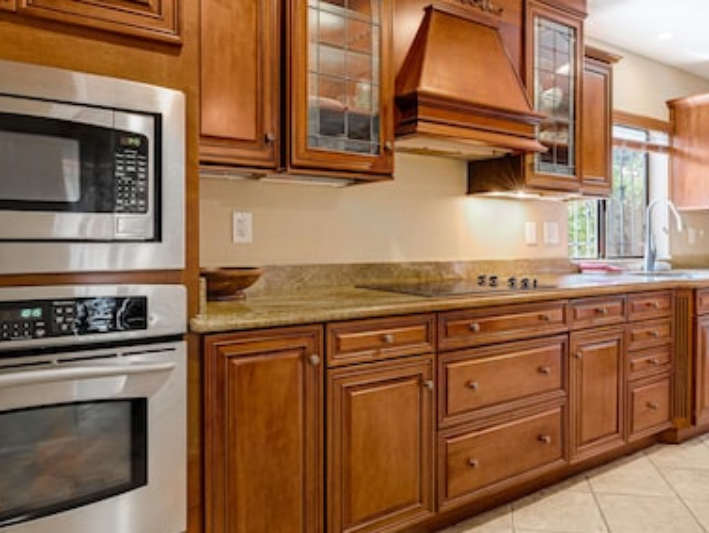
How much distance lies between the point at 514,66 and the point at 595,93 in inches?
28.4

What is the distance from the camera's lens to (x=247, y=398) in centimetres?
173

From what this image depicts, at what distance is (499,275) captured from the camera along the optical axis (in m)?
3.18

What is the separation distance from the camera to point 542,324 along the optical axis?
7.98 feet

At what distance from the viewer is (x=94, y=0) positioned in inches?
59.3

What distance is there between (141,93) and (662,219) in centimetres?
405

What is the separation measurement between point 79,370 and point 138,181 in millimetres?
512

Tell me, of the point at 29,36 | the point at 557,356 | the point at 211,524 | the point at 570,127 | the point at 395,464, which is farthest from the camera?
the point at 570,127

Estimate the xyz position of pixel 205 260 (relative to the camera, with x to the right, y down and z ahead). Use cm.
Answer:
(-59, -3, 228)

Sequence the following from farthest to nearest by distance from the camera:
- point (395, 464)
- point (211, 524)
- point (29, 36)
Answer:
point (395, 464) → point (211, 524) → point (29, 36)

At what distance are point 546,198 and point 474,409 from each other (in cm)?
163

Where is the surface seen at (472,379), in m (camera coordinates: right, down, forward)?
(0.48, 0.45, 2.23)

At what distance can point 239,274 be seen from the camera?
2083mm

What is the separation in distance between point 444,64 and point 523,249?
1.41 meters

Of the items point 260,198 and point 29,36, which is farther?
point 260,198

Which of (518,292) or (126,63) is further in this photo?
(518,292)

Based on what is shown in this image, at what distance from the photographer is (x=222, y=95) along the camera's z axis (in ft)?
6.41

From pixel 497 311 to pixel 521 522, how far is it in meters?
0.89

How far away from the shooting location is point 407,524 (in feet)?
6.79

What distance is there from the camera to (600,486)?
2628 millimetres

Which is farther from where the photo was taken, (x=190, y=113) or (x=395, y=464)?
(x=395, y=464)

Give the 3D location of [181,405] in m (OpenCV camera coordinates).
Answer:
(-0.49, 0.39, 1.62)

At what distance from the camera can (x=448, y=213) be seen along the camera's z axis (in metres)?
2.99
